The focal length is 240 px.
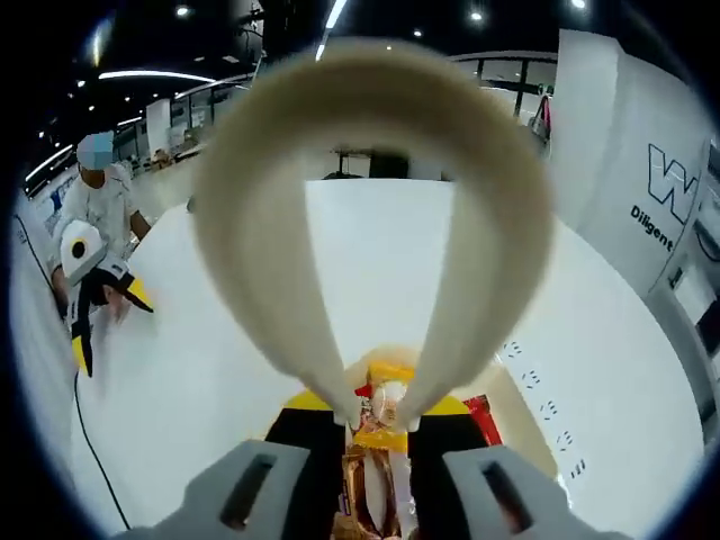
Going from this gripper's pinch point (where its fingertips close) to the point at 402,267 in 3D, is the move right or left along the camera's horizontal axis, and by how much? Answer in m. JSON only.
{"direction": "right", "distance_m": 0.028}

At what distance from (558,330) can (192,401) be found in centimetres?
43.3

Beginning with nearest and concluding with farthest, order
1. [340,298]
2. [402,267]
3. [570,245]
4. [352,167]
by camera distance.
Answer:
[340,298], [402,267], [570,245], [352,167]

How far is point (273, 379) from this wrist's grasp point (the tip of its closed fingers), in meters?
0.117

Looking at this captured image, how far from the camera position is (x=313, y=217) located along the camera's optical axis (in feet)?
1.309

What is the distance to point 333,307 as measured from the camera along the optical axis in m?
0.252

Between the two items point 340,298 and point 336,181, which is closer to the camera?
point 340,298

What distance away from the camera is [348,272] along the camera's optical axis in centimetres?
29.7

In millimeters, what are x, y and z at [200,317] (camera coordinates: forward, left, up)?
(217, 198, -42)

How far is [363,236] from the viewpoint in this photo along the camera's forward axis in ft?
1.188

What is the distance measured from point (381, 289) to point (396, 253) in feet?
0.259

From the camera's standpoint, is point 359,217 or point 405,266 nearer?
point 405,266

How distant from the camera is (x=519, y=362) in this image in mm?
205

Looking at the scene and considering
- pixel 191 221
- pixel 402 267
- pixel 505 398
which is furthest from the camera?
pixel 191 221

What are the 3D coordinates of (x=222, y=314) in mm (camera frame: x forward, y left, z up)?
(226, 170, -37)

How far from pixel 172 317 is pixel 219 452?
0.176 metres

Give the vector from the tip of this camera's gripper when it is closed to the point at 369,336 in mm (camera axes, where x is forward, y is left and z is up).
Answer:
(101, 15, 1)

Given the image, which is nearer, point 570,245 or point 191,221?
point 191,221

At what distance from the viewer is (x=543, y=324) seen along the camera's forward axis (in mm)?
254

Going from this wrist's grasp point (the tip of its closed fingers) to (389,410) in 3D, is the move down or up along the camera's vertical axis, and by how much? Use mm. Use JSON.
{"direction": "down", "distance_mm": 32}

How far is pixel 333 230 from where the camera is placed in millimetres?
372

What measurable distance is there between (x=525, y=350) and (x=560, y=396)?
0.073 m

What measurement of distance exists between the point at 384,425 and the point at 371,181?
55.4 cm

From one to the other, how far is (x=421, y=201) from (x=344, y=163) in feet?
9.934

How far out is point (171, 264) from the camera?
27.6 centimetres

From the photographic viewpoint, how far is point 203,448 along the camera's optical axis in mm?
119

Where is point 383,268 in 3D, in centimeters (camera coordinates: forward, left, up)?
(31.0, -1.3, 1.7)
